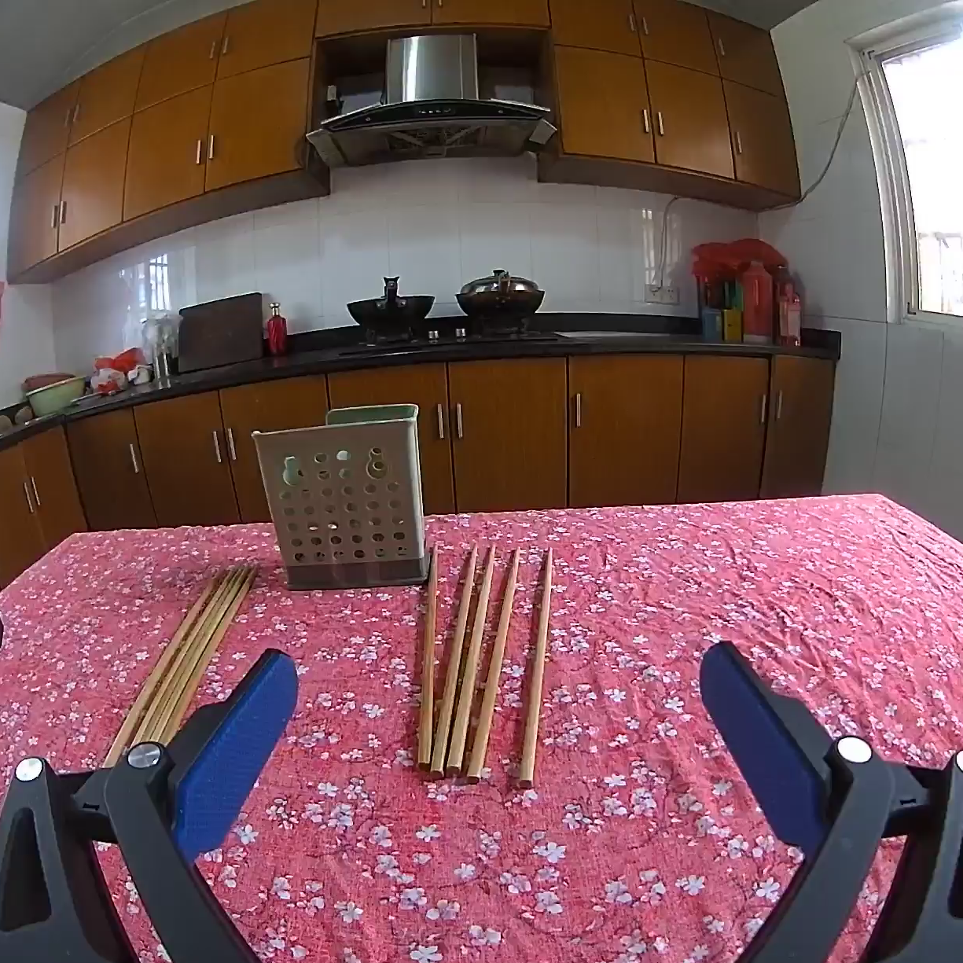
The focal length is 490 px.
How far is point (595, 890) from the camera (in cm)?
16.0
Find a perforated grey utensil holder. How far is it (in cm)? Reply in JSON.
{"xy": [345, 480], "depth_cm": 37.2}
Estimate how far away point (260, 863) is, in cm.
16.4
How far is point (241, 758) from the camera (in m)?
0.08
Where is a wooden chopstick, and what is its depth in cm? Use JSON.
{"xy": [511, 583], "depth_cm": 40.1}
